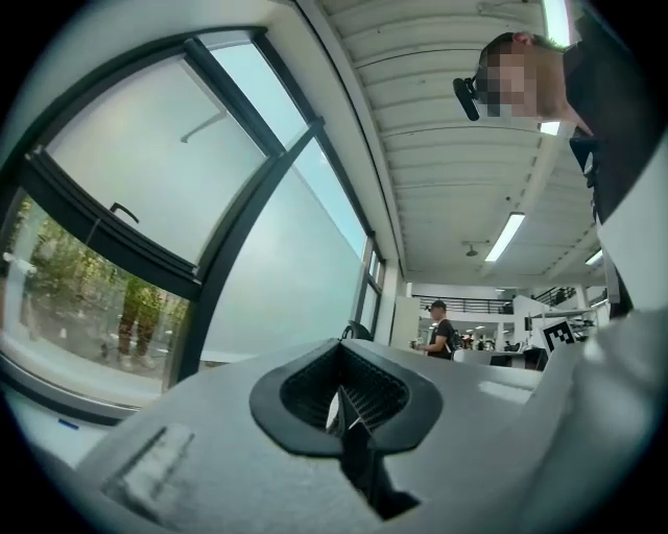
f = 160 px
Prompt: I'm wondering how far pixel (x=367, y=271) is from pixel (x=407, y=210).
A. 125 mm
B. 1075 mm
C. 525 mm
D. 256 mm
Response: B. 1075 mm

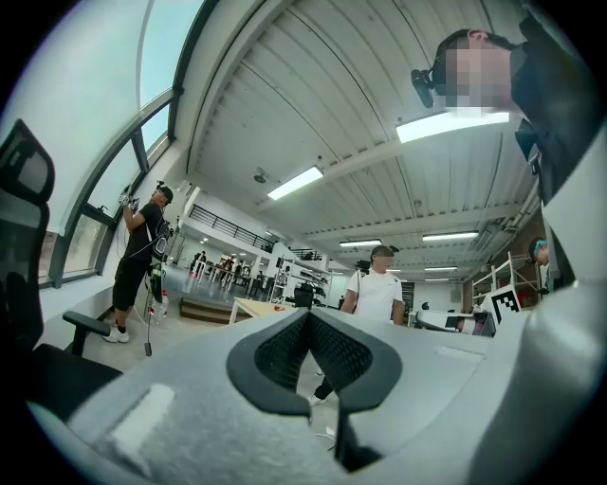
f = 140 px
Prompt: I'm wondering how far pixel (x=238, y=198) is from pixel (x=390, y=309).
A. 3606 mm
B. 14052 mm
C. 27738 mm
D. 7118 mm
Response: A. 3606 mm

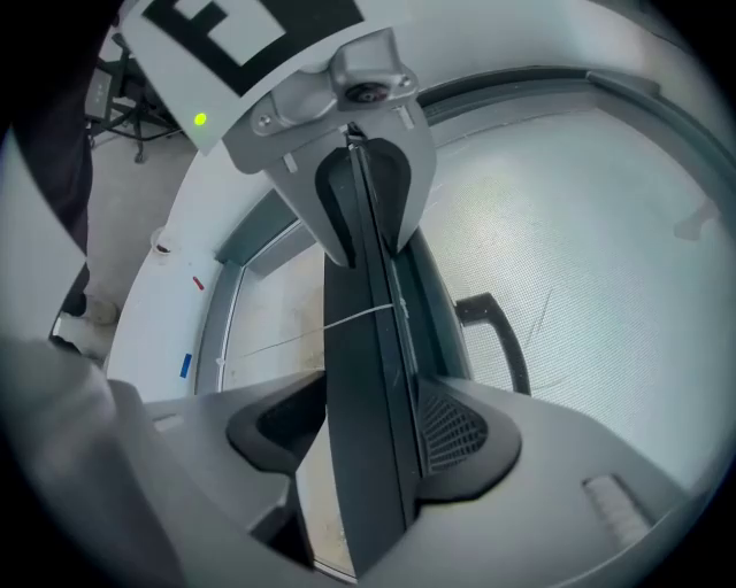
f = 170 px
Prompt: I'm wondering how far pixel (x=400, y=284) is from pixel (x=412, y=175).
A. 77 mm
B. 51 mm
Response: A. 77 mm

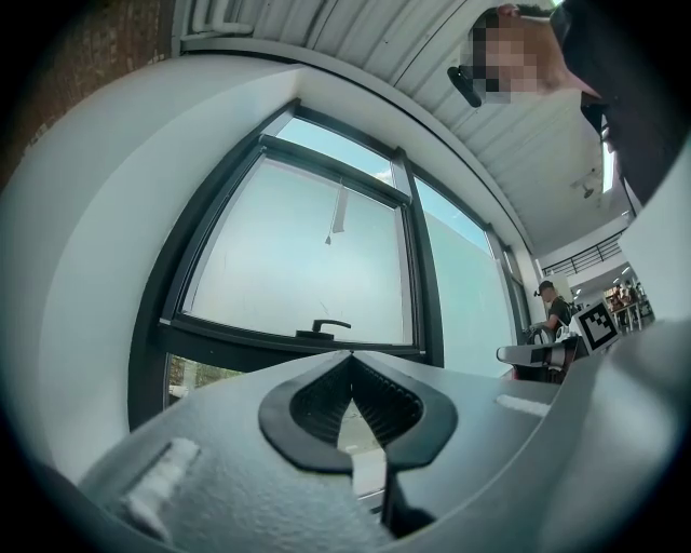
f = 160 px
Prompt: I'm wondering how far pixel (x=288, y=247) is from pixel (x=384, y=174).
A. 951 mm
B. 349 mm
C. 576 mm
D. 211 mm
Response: A. 951 mm

